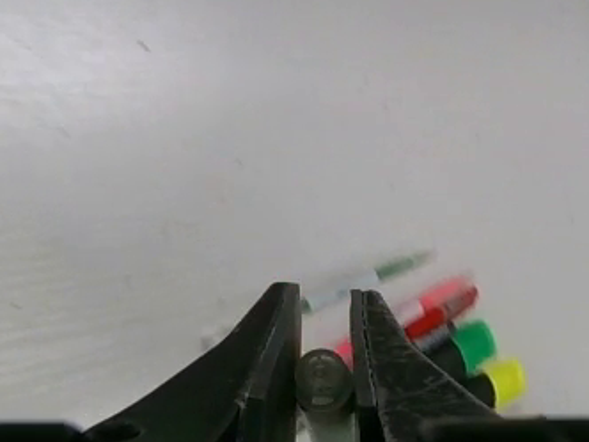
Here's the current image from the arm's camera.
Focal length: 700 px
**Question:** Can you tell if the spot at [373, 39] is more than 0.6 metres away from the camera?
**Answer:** no

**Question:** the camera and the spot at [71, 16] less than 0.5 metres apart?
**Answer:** yes

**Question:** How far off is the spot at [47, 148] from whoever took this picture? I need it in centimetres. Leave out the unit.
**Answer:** 27.0

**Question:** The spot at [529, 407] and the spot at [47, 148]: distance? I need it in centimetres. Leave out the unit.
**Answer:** 35.2

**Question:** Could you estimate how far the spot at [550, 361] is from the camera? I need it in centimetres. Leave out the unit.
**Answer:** 48.0

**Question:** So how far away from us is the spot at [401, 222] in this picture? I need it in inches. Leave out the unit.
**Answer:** 15.3

